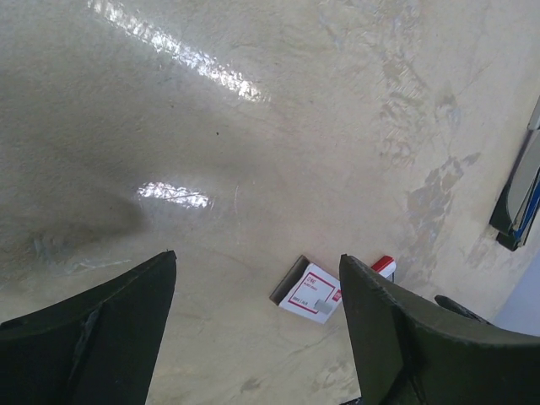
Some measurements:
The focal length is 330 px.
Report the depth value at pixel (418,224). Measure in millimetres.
about 324 mm
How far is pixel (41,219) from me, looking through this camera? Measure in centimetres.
about 13.2 cm
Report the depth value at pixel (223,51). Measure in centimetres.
about 14.7 cm
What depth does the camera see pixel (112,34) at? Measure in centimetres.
about 12.0 cm
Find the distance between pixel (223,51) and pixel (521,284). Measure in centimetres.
about 85.8 cm
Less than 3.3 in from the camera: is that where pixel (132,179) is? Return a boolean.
false
